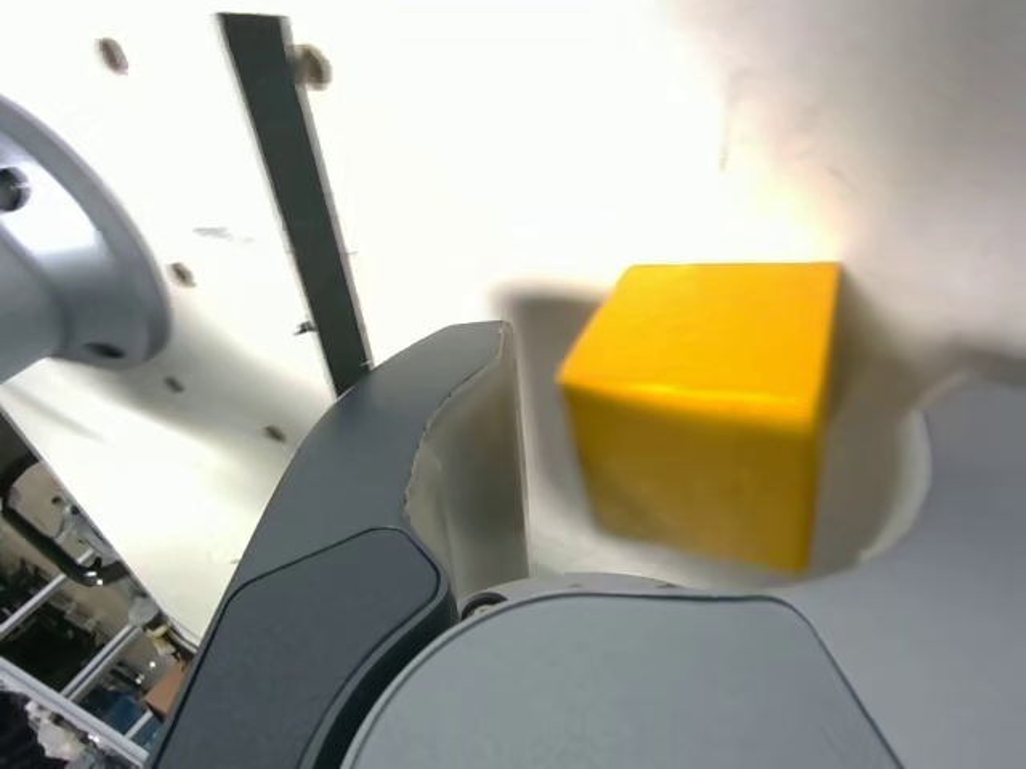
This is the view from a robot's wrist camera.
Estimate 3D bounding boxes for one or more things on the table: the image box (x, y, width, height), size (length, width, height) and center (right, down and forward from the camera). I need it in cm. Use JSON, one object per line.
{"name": "yellow cube", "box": [558, 263, 282, 307], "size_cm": [4.0, 3.5, 4.3], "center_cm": [3.6, 0.2, 11.7]}

